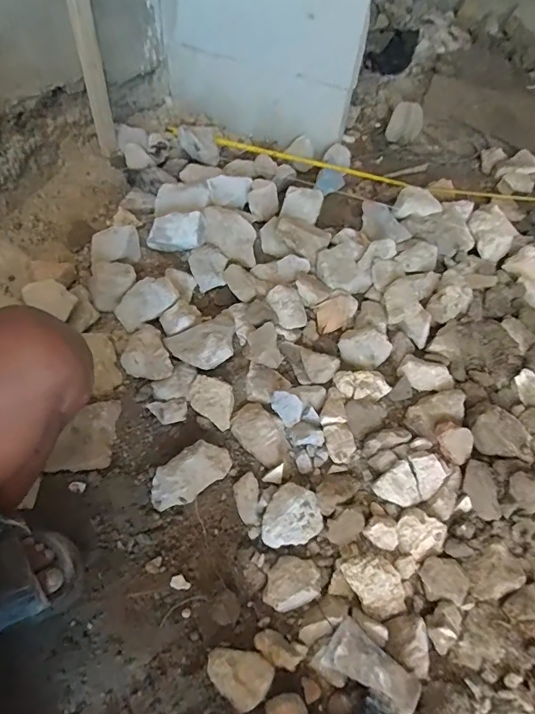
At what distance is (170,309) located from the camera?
2.547 ft

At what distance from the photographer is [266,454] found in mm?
670

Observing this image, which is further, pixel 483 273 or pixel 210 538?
pixel 483 273

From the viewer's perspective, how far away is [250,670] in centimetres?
49.7

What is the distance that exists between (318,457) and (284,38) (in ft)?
3.38

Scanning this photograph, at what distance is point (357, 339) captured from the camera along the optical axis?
0.76 meters

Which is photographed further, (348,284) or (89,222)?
(89,222)

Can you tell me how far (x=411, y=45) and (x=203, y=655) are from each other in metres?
1.88

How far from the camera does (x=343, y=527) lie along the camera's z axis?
0.59 m

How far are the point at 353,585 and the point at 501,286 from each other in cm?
63.8

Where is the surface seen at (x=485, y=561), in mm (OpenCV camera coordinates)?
(291, 273, 587)

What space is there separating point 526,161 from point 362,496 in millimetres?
1053

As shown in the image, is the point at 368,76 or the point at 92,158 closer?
the point at 92,158

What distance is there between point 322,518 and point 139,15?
1.22m

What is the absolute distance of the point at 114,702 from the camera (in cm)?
50.8

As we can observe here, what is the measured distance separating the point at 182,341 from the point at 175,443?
16.8cm

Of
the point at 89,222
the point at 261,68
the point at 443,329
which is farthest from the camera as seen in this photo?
the point at 261,68

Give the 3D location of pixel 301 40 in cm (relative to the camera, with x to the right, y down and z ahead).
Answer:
(8.4, -77.1, 107.2)

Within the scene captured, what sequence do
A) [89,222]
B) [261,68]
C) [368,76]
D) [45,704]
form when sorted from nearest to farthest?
[45,704], [89,222], [261,68], [368,76]

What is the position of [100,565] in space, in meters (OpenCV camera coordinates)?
(-0.221, 0.276, 0.582)

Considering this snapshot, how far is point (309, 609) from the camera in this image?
564 mm

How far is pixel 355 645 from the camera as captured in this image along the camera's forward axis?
498 mm

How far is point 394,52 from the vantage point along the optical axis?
1642mm
